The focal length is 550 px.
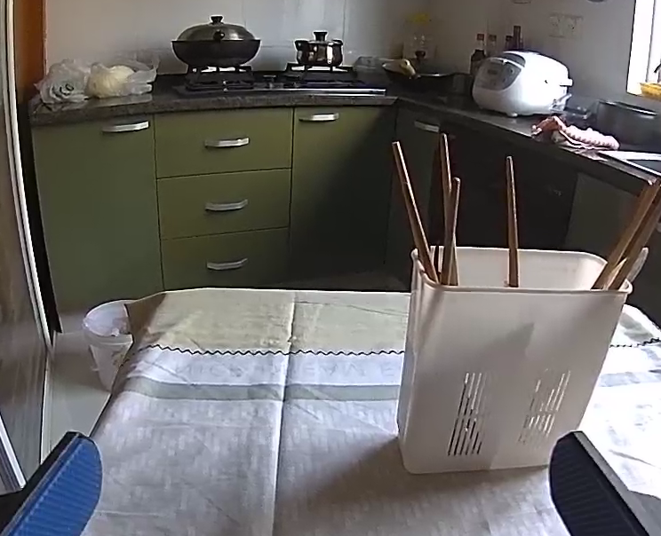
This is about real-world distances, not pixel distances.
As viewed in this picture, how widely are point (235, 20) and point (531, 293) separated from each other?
2137 millimetres

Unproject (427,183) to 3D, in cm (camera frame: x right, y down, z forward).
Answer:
(32.8, -28.8, 181.6)

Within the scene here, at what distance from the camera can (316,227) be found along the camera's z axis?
2.033 metres

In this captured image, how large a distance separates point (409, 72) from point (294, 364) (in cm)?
167.6

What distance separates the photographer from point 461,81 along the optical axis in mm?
2067

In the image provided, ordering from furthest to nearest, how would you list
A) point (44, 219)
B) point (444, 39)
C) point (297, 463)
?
point (444, 39), point (44, 219), point (297, 463)

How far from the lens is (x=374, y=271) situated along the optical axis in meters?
2.219

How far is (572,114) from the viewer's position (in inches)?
61.45

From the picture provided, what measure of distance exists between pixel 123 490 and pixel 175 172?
1515 millimetres

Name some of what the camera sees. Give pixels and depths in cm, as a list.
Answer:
- stove [275, 80]: 195.7 cm
- white slotted utensil holder [506, 368]: 34.5 cm
- small white bin [109, 336]: 147.6 cm
- tablecloth-covered table [292, 532]: 32.8 cm

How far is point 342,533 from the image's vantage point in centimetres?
32.9

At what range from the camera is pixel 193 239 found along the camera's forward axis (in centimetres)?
186.3

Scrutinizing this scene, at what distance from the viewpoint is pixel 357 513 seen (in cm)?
34.5

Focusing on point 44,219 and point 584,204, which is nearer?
point 584,204

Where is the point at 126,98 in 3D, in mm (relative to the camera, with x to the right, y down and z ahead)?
(-672, -565, 1665)

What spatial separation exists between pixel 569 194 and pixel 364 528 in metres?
1.119

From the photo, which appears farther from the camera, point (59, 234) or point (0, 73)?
point (59, 234)

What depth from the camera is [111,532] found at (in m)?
0.311
